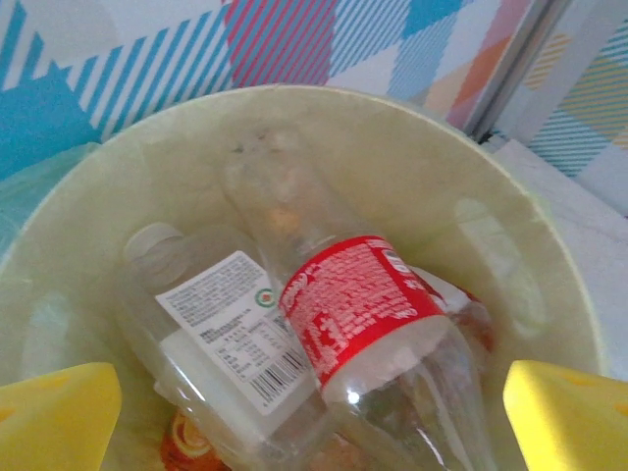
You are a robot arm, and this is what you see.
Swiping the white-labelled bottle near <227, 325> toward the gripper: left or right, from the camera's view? right
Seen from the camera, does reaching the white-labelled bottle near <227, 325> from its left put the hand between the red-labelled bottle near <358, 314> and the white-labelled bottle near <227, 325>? no
